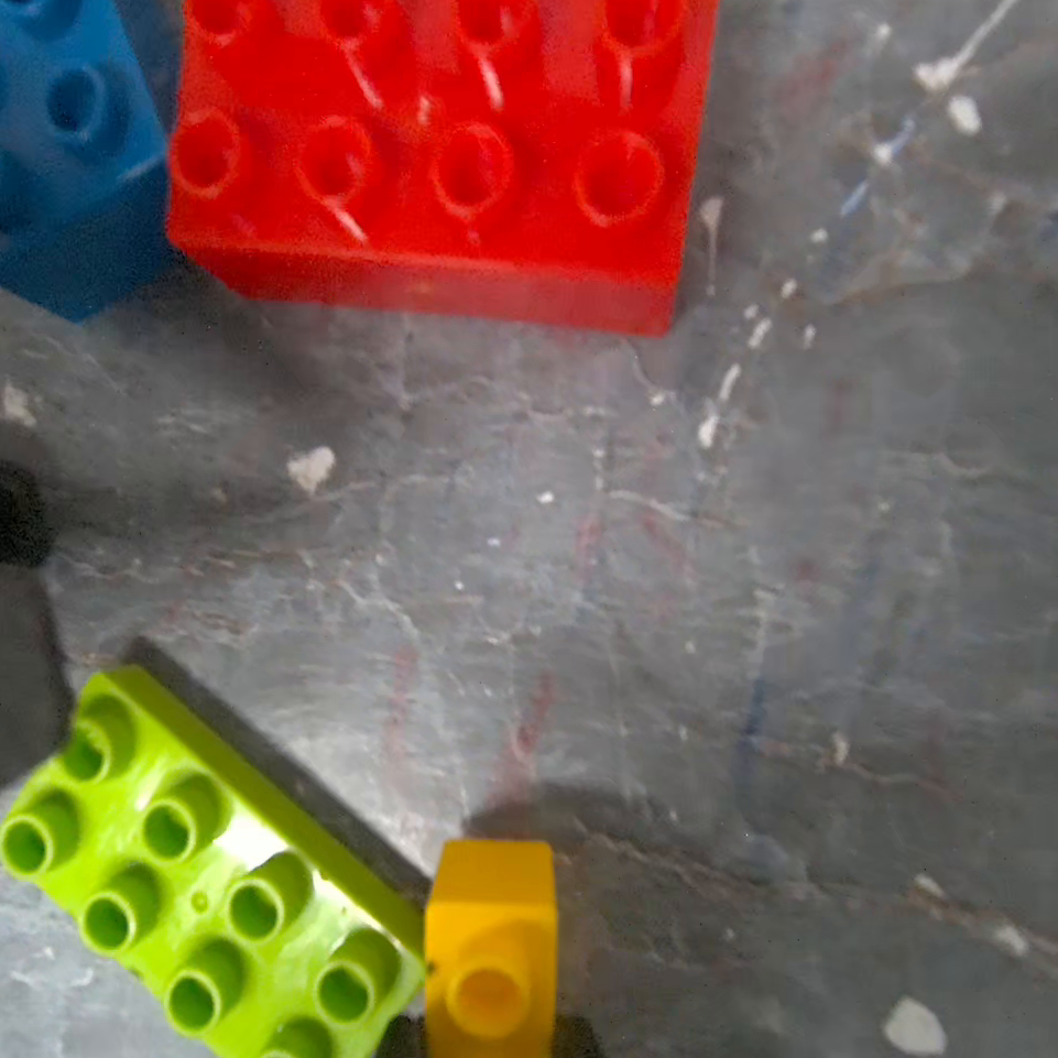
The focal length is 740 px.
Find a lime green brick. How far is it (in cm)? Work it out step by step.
Location: (205, 885)
Endpoints: (138, 977), (292, 802)
Apparent size = sqrt((292 - 138)^2 + (977 - 802)^2) = 233 px
Real size: about 3.2 cm
Distance = focal length * real size / apparent size = 740 * 3.2 / 233 = 10.2 cm
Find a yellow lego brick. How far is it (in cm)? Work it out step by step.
Location: (491, 926)
Endpoints: (425, 1009), (555, 1009)
Apparent size = 555 - 425 = 130 px
Real size: about 1.5 cm
Distance = focal length * real size / apparent size = 740 * 1.5 / 130 = 8.5 cm
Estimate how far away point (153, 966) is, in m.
0.105
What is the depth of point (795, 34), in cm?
9.3
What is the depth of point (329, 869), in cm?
10.3
